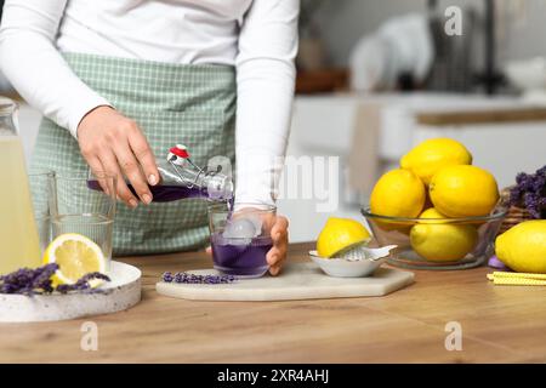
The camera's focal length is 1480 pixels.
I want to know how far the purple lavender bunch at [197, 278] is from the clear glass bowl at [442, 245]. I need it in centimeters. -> approximately 33.1 centimeters
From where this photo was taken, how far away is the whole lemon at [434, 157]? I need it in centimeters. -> approximately 194.1 centimeters
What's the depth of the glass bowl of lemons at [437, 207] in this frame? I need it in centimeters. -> approximately 189.1 centimeters
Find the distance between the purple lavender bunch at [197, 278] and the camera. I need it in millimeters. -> approximately 1766 millimeters
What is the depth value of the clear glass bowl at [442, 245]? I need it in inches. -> approximately 74.4 inches
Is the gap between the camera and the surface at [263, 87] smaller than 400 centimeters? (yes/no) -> yes
